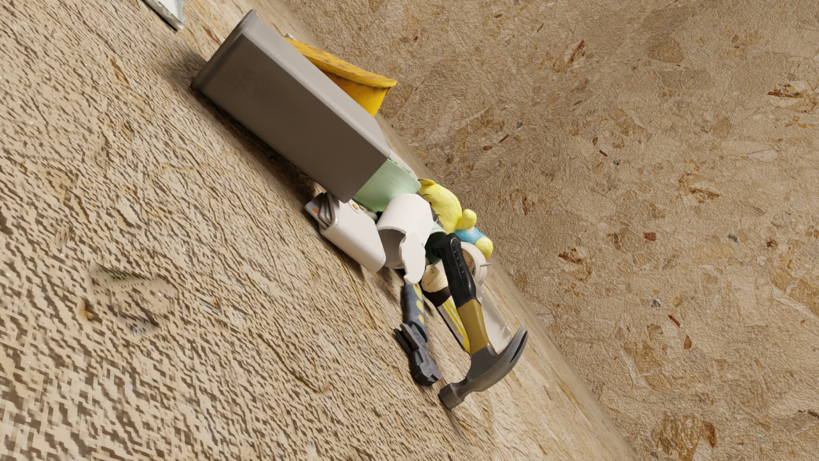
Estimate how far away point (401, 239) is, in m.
0.787
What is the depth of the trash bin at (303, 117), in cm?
74.2
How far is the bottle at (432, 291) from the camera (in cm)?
91.5
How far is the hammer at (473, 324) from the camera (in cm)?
78.5
